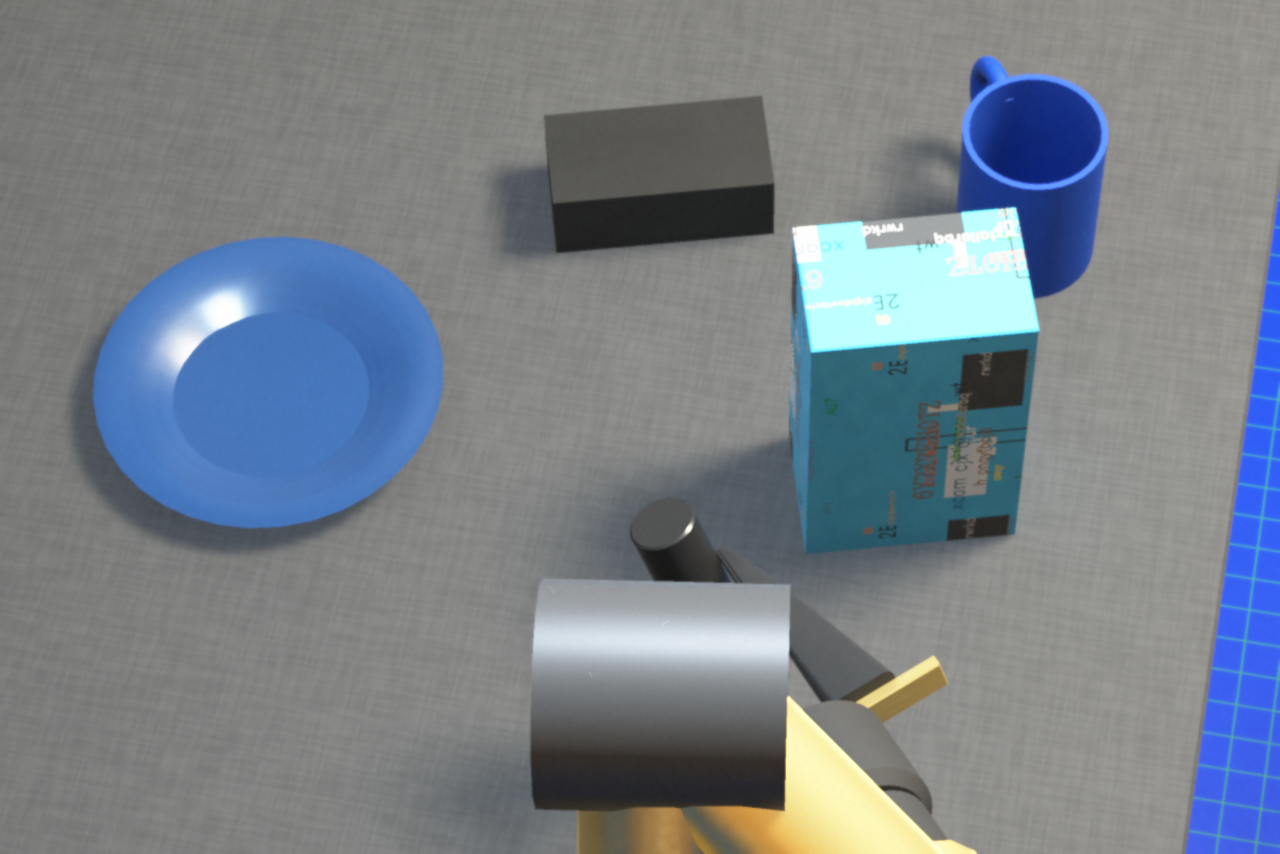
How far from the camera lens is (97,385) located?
178.1 cm

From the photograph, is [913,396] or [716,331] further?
[716,331]

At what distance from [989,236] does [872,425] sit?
98 millimetres

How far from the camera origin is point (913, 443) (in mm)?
1669

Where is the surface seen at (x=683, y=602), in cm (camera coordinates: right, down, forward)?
(1.5, 6.1, 130.0)

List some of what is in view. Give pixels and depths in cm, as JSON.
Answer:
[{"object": "mug", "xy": [1035, 150], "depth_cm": 182.4}, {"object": "box", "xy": [910, 379], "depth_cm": 162.6}]

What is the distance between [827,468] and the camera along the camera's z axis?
66.12 inches

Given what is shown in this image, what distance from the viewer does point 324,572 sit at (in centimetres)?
174.1

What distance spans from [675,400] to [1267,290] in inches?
35.54

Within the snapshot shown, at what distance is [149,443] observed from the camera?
1.769 m

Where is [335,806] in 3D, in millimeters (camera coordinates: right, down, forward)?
(-136, 169, 1674)

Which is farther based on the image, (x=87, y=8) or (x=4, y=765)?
(x=87, y=8)

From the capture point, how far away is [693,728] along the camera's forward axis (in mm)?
1281

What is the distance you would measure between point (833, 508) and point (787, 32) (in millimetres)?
312

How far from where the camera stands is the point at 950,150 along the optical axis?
1.867m

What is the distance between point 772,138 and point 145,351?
33.0cm

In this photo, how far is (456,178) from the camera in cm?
186.4

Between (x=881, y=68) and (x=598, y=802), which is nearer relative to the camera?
(x=598, y=802)
